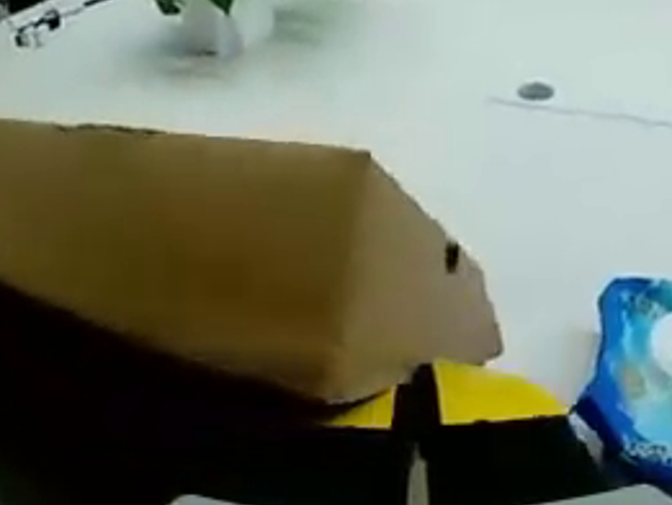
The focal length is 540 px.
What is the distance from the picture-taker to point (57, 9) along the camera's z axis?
1.310m

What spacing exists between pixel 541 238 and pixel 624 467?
0.184m

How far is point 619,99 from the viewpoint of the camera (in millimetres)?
480

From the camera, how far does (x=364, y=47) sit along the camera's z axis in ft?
2.229

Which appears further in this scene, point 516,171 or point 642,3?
point 642,3

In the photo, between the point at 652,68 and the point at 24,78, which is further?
the point at 24,78

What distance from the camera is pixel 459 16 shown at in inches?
28.71

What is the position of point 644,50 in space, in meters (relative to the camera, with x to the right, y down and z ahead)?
(0.382, -0.238, 0.558)

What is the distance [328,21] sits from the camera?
79.0 centimetres

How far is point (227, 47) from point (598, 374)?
0.685m

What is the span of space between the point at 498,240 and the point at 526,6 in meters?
0.545

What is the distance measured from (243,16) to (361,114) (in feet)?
1.005

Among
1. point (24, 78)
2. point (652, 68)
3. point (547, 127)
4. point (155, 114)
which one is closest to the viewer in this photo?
point (547, 127)

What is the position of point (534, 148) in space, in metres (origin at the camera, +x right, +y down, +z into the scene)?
(0.171, -0.087, 0.441)

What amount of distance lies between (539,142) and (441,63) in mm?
214

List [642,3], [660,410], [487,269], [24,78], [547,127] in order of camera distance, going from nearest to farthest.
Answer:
[660,410] < [487,269] < [547,127] < [642,3] < [24,78]

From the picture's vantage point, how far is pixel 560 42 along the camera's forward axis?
60.7 centimetres

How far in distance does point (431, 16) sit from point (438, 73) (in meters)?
0.217

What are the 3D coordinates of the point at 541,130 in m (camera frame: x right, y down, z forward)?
(0.188, -0.108, 0.461)

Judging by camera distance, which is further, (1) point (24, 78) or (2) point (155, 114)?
(1) point (24, 78)

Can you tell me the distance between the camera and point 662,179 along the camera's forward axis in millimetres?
376

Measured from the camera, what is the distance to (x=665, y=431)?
19.5cm

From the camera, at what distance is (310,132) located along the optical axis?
0.524m
